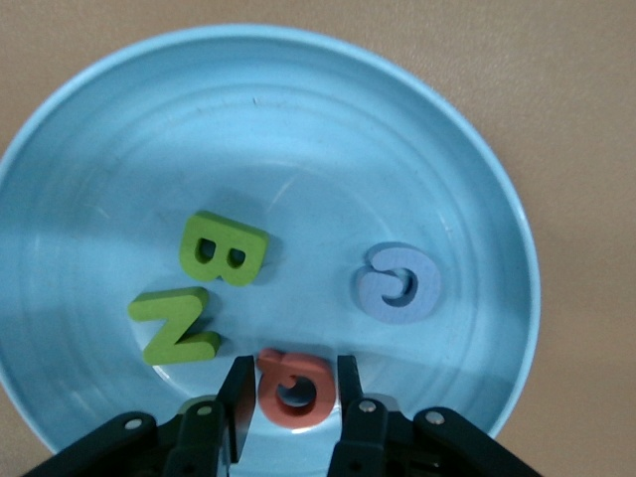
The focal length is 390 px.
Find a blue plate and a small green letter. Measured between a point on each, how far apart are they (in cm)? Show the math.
Blue plate: at (285, 131), depth ≈ 13.6 cm
Small green letter: at (180, 307), depth ≈ 14.9 cm
Difference across the image ≈ 7.7 cm
Depth difference = 14.9 − 13.6 = 1.3 cm
Distance = √(difference across the image² + depth difference²) = √(7.7² + 1.3²) = 7.8 cm
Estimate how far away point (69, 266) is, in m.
0.15
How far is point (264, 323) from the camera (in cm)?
15.5
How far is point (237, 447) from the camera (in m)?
0.13
